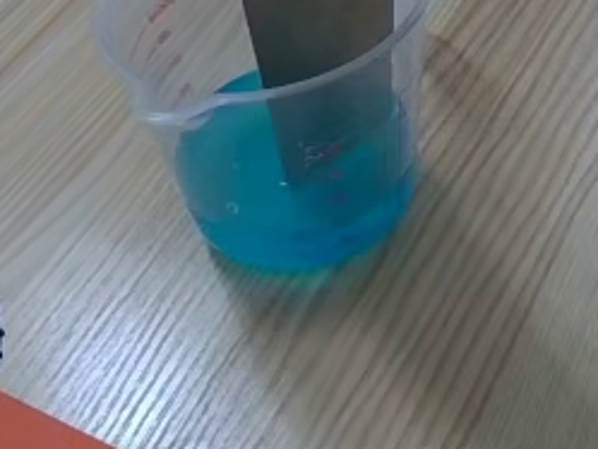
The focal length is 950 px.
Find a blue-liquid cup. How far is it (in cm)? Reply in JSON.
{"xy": [171, 25], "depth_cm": 29.0}
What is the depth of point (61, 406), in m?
0.284
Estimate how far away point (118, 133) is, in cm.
35.6
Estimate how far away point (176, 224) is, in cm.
32.2
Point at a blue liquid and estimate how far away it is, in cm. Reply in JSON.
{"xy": [272, 224], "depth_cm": 27.5}
